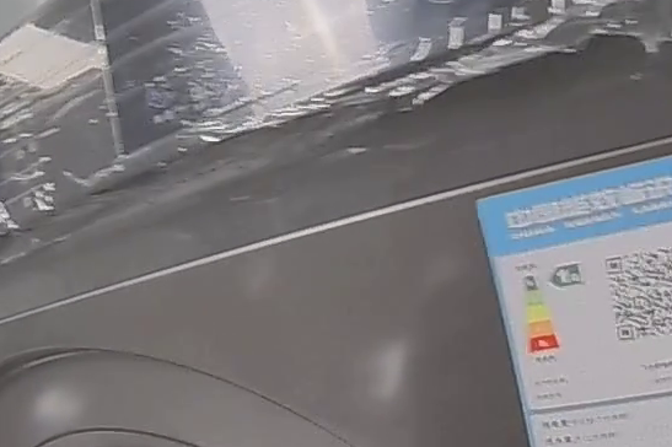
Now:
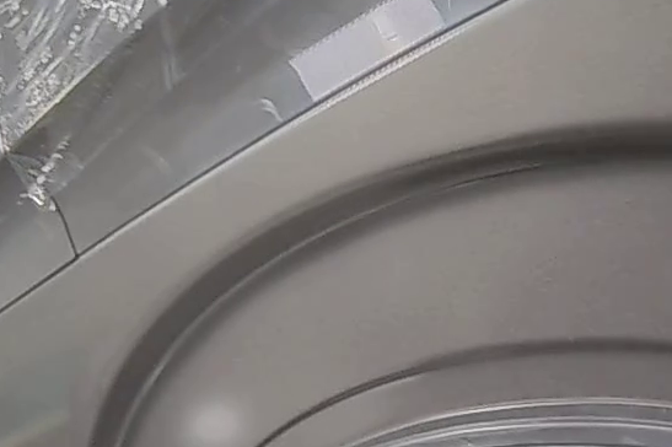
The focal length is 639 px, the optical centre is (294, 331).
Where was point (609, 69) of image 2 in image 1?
[144, 329]
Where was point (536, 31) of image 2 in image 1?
[116, 305]
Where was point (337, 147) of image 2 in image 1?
[45, 330]
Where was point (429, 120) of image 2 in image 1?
[79, 330]
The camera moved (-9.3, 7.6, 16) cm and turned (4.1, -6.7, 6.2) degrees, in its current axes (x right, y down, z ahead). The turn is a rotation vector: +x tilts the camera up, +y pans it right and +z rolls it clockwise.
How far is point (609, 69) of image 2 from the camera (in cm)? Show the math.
Match in image 1: (144, 329)
Lens distortion: too large to triangulate
Depth by eye ≈ 11.3 cm
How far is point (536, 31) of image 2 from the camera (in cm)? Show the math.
Match in image 1: (116, 305)
Lens distortion: too large to triangulate
Depth by eye ≈ 11.6 cm
